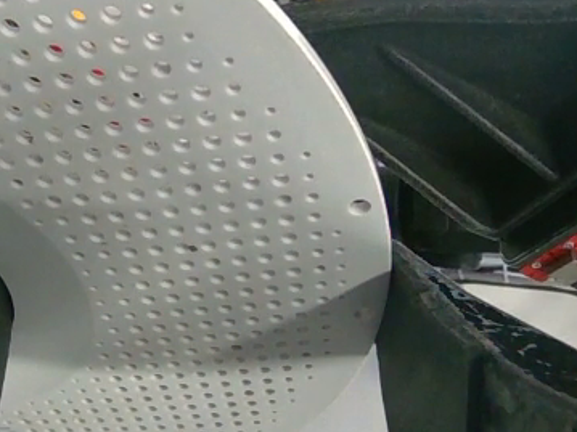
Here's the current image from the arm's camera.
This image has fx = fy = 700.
Tell me how far into the scene the point at column 548, row 415 sits, measured from the camera. Answer in centimeters. Leave out the unit. Answer: 7.0
I'd like to know the distance between the point at column 388, row 58 and the point at column 532, row 148. Answer in centimeters. Leave out the unit. Answer: 3.8
Report the depth value at the point at column 500, row 371. Answer in centimeters. Leave out the unit. Answer: 8.2
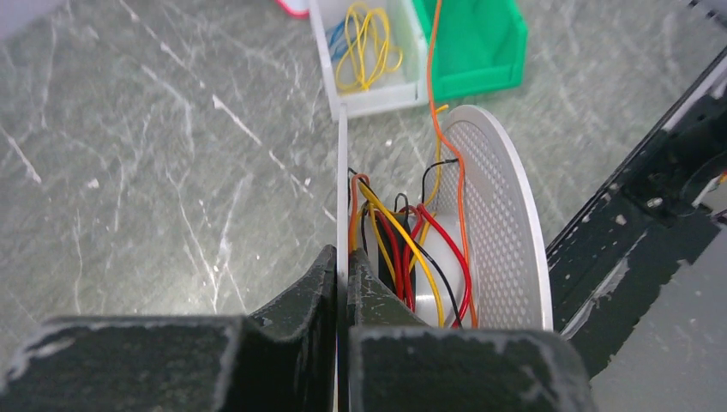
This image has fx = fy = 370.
Tell me how far into the scene the point at column 137, row 132 sits, measured from the camera. Answer in centimeters. Leave out the unit. Answer: 46.7
I'd like to know the distance between the point at column 656, row 164 and the point at column 678, row 238. Answer in centimeters. Leave out the unit. Answer: 9.3
Report the depth value at the point at column 656, row 164. Answer in centimeters. Leave out the unit. Answer: 45.4
